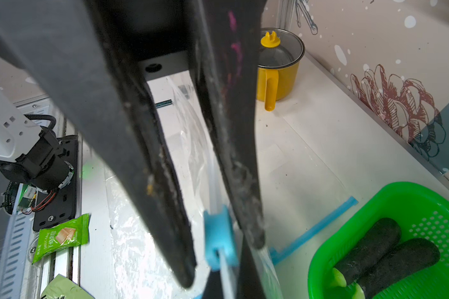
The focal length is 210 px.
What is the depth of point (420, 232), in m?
0.36
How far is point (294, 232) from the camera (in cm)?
40.0
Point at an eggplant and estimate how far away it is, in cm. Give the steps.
Location: (413, 256)
Edge pixels: (355, 289), (434, 244)
Apparent size = sqrt((434 - 355)^2 + (289 - 244)^2) = 91 px
Real size: about 14.5 cm
Distance from the camera = focal length * real size / apparent size = 210 * 14.5 / 91 = 33.5 cm
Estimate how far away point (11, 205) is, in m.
0.44
